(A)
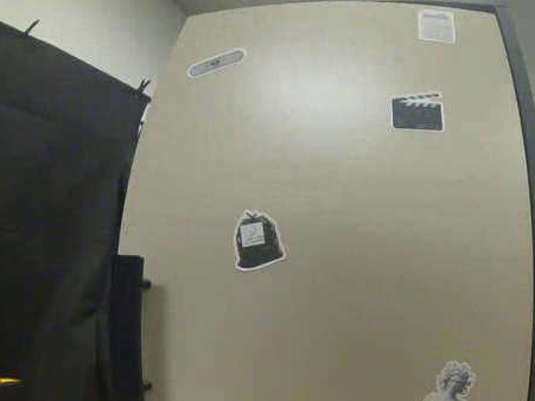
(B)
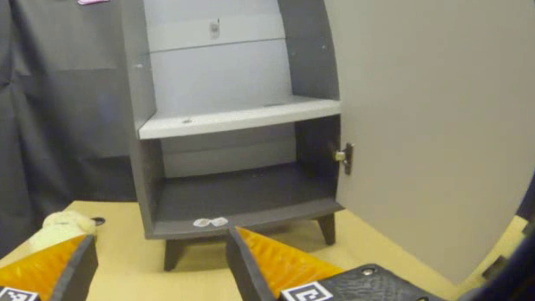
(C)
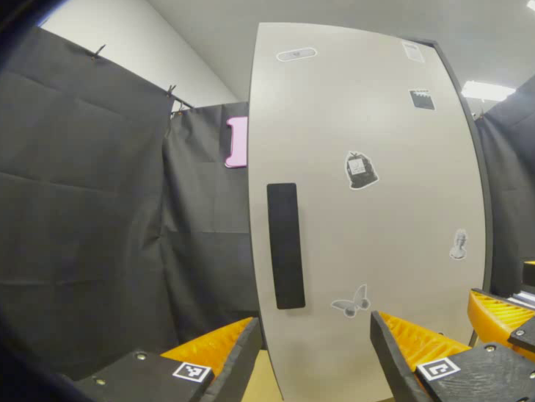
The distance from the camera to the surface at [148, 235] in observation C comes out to 101.7 cm.
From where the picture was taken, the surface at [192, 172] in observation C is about 117.0 cm away.
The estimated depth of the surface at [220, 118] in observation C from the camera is 129.5 cm.
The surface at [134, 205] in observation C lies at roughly 97.5 cm from the camera.
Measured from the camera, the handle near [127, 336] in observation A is 25.8 cm away.
